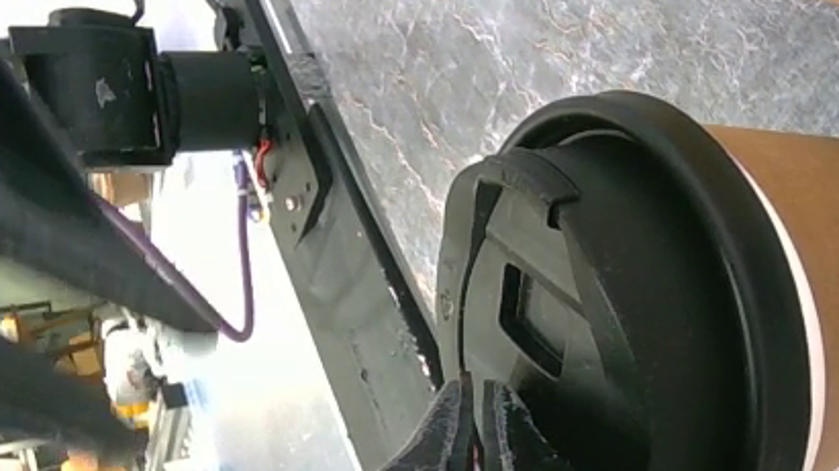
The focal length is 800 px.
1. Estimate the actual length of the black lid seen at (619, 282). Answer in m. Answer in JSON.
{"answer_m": 0.072}
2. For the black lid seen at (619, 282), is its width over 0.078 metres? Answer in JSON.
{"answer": false}
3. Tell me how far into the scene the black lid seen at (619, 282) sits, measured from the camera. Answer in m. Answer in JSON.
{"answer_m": 0.112}
